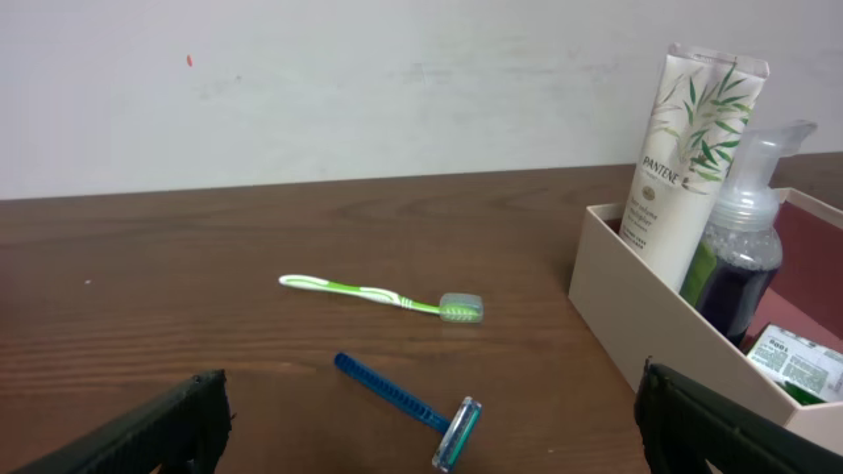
Suppose you stand behind the camera facing the same way. Which shoulder, left or right, is the white Pantene tube farther from? -> left
With the gripper at the image centre, which of its sides is more likely to bump the white Pantene tube, right or left? -> right
